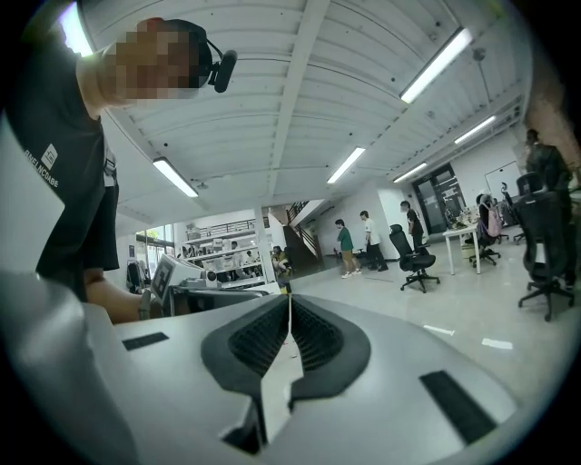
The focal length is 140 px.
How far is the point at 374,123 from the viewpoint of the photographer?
183.5cm

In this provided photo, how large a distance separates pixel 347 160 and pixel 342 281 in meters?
2.907

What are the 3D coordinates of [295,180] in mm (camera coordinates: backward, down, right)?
(-3422, -1244, 87)

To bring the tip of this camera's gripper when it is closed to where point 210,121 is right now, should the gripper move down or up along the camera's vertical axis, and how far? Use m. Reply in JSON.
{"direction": "up", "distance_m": 1.417}

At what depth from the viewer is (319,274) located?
12.969ft

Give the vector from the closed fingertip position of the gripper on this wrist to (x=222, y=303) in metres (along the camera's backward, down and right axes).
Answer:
(-0.034, 0.037, -0.075)

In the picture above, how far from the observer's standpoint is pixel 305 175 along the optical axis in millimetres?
3295

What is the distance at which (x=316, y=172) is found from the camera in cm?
323.6

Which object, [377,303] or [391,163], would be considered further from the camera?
[391,163]

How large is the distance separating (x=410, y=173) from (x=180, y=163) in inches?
212.87

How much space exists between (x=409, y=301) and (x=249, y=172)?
11.683 ft

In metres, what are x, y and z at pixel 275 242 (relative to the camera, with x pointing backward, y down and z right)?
(-5.364, 0.573, -0.656)

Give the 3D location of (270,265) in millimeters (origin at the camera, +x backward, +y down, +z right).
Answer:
(-3555, 992, -563)

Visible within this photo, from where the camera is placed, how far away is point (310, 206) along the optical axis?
16.511ft

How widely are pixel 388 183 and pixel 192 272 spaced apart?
5.531 meters

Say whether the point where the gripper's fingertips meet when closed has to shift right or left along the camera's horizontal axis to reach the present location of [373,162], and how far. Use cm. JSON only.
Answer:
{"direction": "right", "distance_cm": 218.1}

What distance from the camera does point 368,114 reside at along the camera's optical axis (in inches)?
64.65

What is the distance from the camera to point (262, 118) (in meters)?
1.534

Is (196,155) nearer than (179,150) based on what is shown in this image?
No

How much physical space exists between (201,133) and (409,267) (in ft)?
12.124

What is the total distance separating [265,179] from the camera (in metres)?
3.090

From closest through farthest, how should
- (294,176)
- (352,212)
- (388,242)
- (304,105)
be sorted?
(304,105) → (294,176) → (388,242) → (352,212)

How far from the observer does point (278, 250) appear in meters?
5.115

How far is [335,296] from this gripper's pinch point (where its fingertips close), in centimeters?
292.6

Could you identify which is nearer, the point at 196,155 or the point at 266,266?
the point at 196,155

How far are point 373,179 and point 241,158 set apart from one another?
399.4cm

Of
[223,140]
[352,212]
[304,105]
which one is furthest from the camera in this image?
[352,212]
